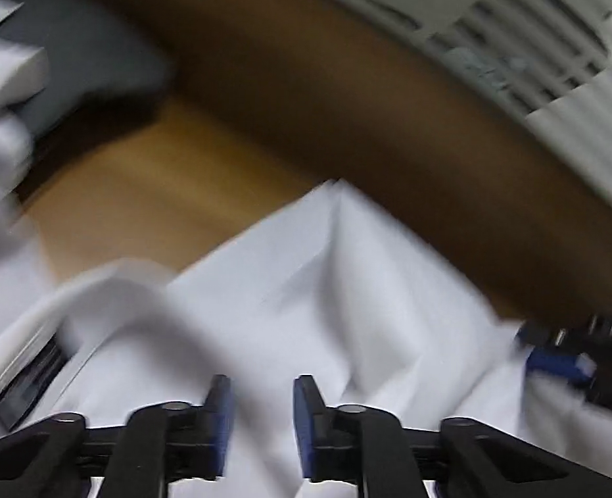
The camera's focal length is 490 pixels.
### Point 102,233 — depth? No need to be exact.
236 millimeters

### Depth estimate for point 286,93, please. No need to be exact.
339 millimeters

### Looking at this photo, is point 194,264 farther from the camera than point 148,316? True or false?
true

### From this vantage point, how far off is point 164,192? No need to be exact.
275 millimeters

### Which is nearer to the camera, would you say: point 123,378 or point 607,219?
point 123,378

